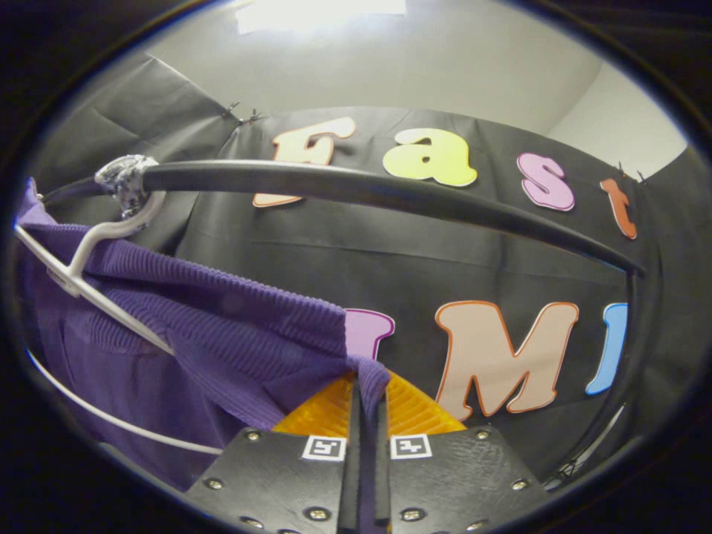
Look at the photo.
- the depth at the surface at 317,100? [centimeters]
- Around 74.2 cm.
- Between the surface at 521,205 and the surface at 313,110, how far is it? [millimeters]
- Around 807 mm.
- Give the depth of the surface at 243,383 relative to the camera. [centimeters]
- Around 12.1 cm.
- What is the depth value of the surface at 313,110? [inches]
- Around 28.0 in.
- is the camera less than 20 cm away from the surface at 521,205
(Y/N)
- N.
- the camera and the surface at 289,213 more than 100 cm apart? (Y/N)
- N.
